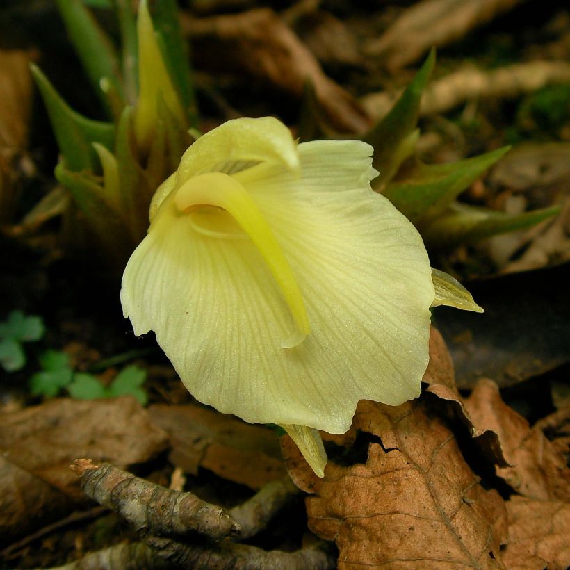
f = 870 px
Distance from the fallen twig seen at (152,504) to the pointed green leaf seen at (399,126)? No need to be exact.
101 mm
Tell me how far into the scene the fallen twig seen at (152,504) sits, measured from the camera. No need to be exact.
142 mm
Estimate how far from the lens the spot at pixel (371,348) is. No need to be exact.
145 mm
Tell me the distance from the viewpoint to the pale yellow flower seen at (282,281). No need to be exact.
142 mm
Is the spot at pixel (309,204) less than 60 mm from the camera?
No
